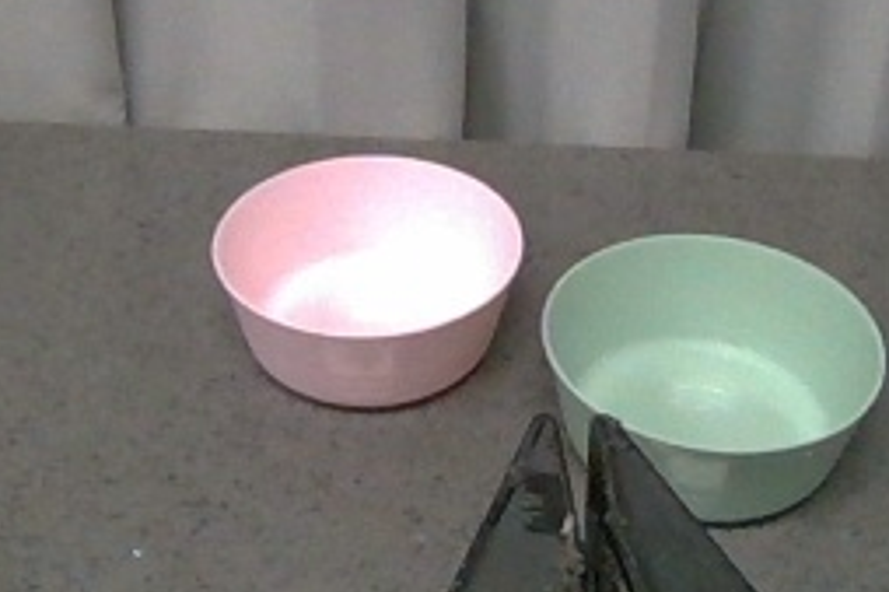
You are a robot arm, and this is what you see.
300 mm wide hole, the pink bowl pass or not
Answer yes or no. Yes
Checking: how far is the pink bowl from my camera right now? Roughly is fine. Roughly 596 mm
